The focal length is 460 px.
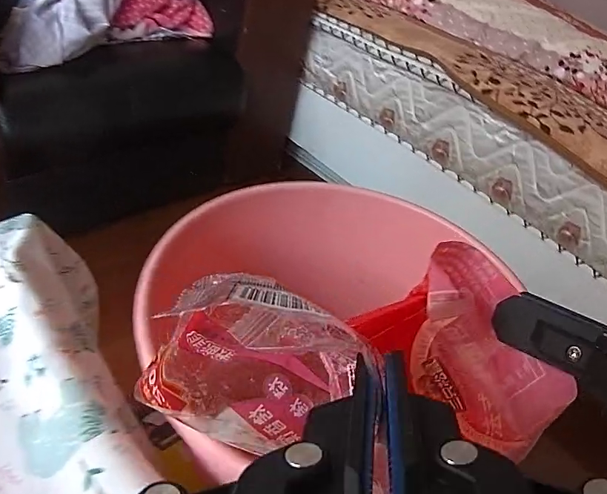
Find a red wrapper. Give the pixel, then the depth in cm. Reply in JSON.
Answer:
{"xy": [474, 342], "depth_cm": 16.2}

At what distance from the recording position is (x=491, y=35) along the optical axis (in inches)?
37.36

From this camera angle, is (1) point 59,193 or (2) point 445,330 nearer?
(2) point 445,330

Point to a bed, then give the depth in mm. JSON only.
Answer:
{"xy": [533, 119], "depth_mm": 694}

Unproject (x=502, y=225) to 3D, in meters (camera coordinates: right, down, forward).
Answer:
(0.382, -0.043, 0.822)

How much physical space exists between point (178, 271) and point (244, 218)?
64 millimetres

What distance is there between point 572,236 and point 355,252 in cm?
57.3

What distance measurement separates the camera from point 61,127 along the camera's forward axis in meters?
0.760

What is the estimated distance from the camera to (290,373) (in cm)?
12.9

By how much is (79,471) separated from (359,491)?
6.25 inches

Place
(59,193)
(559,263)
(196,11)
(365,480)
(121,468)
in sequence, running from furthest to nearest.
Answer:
(196,11)
(59,193)
(559,263)
(121,468)
(365,480)

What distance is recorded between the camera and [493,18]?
968 millimetres

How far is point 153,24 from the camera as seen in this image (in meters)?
0.947

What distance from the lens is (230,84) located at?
3.223 ft

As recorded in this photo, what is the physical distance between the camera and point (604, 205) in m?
0.645

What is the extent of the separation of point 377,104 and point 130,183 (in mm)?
578

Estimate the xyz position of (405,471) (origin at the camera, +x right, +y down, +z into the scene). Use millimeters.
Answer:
(18, 42, 76)

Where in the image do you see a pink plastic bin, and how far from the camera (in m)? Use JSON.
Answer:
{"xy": [326, 238], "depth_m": 0.331}

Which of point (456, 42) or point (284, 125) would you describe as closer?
point (456, 42)

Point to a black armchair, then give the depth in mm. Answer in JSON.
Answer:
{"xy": [111, 97], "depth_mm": 818}

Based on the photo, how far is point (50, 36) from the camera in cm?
73.6
